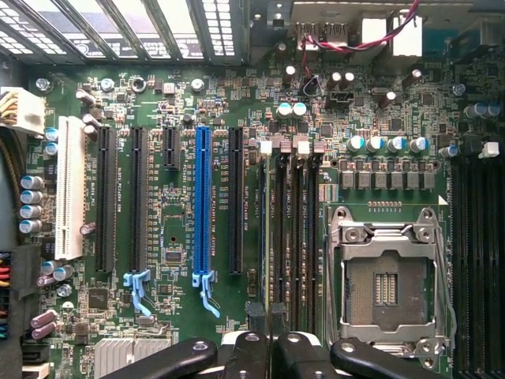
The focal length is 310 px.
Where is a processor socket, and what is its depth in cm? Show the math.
Position in the image: (387, 285)
Edge pixels: (326, 287), (436, 288)
Span in the image = sqrt((436 - 326)^2 + (288 - 287)^2) = 110 px
Real span ≈ 7.2 cm
Distance from the camera = focal length * real span / span in the image = 310 * 7.2 / 110 = 20.3 cm
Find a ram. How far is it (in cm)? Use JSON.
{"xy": [263, 238], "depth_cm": 20.0}
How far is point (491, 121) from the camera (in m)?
0.205
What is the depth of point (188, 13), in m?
0.149
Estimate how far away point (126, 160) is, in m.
0.202
